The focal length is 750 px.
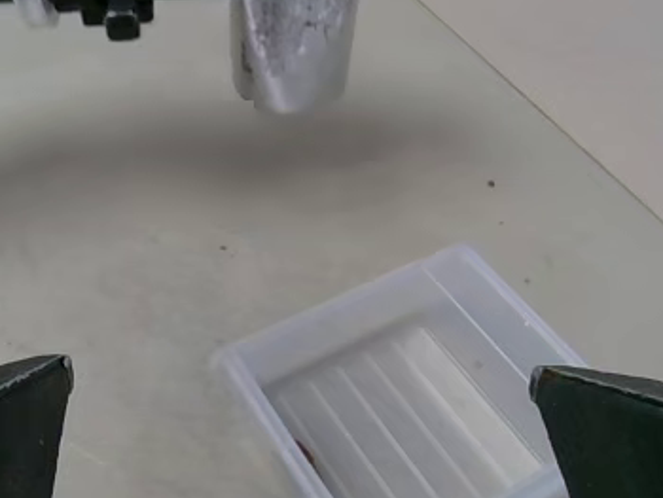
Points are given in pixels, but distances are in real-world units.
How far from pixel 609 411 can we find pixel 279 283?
23.0 centimetres

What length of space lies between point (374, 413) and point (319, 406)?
0.02m

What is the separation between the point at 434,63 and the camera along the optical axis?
0.43m

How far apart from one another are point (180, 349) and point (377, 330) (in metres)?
0.08

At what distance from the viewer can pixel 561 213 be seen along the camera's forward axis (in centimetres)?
35.6

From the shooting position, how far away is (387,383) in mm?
281

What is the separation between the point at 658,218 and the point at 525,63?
121 mm

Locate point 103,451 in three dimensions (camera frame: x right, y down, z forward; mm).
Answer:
(-81, 72, 253)

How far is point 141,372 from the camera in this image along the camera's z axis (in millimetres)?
278

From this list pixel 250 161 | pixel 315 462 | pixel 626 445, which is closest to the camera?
pixel 626 445

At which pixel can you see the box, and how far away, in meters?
(408,426), 0.271 meters

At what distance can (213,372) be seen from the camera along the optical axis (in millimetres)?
281

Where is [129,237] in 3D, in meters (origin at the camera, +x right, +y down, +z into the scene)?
(-0.089, -0.005, 0.324)

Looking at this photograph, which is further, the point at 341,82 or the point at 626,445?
the point at 341,82

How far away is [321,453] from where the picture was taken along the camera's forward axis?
0.26 metres

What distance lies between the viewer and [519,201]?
0.36 meters

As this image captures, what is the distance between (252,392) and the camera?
0.871ft

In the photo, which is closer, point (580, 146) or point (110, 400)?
point (110, 400)
